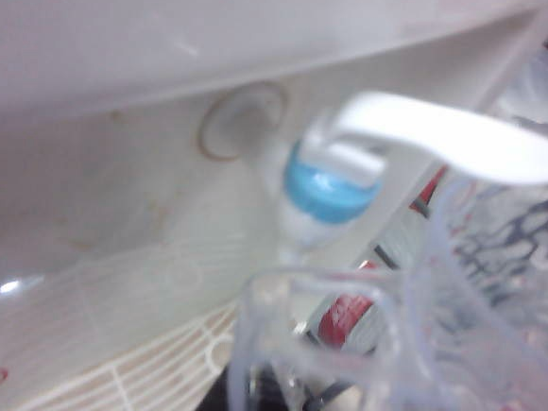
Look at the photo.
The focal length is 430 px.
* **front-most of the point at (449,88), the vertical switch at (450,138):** The vertical switch at (450,138)
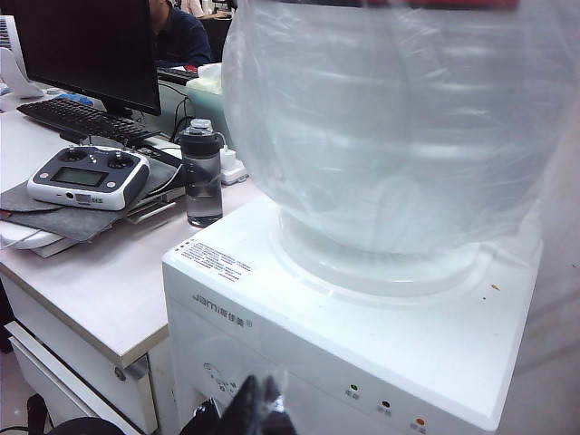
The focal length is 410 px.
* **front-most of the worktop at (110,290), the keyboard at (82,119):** The worktop
